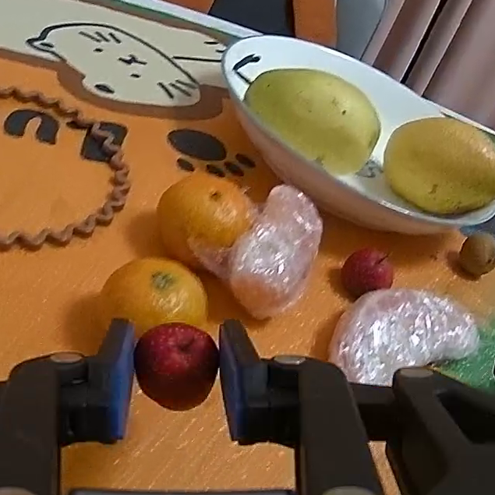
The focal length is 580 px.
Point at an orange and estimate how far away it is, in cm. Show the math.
Position in the image: (155, 296)
Edges: (92, 303), (204, 288)
Apparent size = √((204 - 92)² + (303 - 288)²) = 113 px
Physical size ≈ 4.1 cm
Depth = focal length · physical size / apparent size = 580 · 4.1 / 113 = 21.0 cm
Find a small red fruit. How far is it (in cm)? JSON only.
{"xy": [176, 362], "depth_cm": 12.4}
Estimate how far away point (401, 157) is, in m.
0.341
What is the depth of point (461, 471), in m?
0.061
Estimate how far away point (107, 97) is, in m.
0.354
